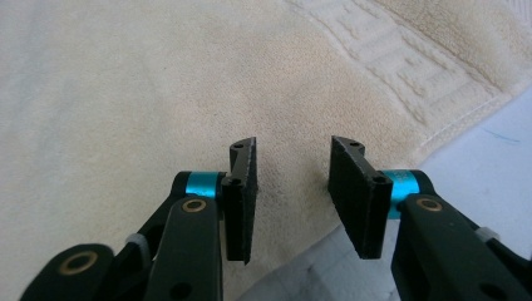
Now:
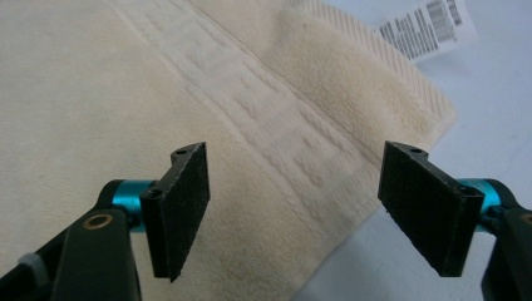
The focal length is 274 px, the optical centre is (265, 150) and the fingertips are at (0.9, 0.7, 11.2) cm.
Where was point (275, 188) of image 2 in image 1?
[380, 94]
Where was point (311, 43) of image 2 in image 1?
out of view
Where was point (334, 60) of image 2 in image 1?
out of view
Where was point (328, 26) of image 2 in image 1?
out of view
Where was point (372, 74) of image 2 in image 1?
[482, 1]
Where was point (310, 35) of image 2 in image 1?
out of view
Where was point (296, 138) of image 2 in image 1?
[398, 57]
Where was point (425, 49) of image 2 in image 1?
out of view
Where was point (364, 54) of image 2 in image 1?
out of view
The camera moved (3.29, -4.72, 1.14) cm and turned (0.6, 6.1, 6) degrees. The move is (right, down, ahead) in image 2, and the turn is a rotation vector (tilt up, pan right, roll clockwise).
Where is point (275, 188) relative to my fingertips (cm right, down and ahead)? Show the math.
In image 1: (380, 94)
Lens distortion: small
Without the rotation = (380, 94) rotated by (-0.6, -6.1, -6) degrees = (341, 89)
Parallax in y = 89 - 188 = -99 px
Pixels from centre = 89 - 150 = -61 px
Depth = (focal length * move down - pixels from centre * move ahead) / parallax = (274 * (-4.72) - (-61) * 1.14) / (-99) = (-1293.28 - (-69.54)) / (-99) = -1223.74 / (-99) = 12.4 cm
Right of the camera = (x - centre x) * depth / focal length = (275 - 265) * 12.4 / 274 = 0.5 cm
Down from the camera = (y - centre y) * depth / focal length = (188 - 150) * 12.4 / 274 = 1.7 cm
From the fingertips = (right, down, depth) - fingertips = (0.5, 1.7, 12.4) - (0.9, 0.7, 11.2) = (-0.4, 1.0, 1.2) cm
Between the fingers? maybe
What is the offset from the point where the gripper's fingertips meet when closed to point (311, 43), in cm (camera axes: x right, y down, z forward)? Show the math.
In image 1: out of view, so can't triangulate
Depth ~ 15.3 cm
Right of the camera = (x - centre x) * depth / focal length = (311 - 265) * 15.3 / 274 = 2.6 cm
Down from the camera = (y - centre y) * depth / focal length = (43 - 150) * 15.3 / 274 = -6.0 cm
From the fingertips = (right, down, depth) - fingertips = (2.6, -6.0, 15.3) - (0.9, 0.7, 11.2) = (1.7, -6.7, 4.1) cm
Between the fingers? no
